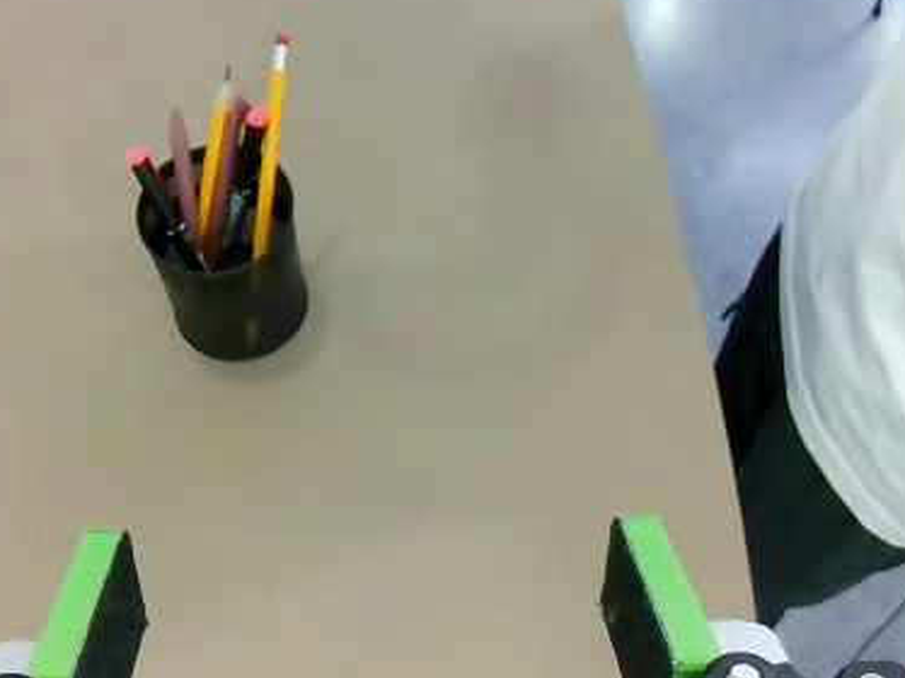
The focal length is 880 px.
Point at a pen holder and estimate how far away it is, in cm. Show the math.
Location: (238, 311)
Endpoints: (164, 286), (299, 257)
Size in the image = sqrt((299 - 164)^2 + (286 - 257)^2) = 138 px
True size ≈ 7.5 cm
Distance from the camera = focal length * true size / size in the image = 880 * 7.5 / 138 = 47.8 cm
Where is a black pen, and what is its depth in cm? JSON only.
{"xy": [141, 163], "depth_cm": 43.8}
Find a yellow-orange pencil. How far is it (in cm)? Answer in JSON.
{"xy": [264, 199], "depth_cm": 45.4}
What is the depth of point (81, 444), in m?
0.483
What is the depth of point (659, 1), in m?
2.029
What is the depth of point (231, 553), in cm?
45.1
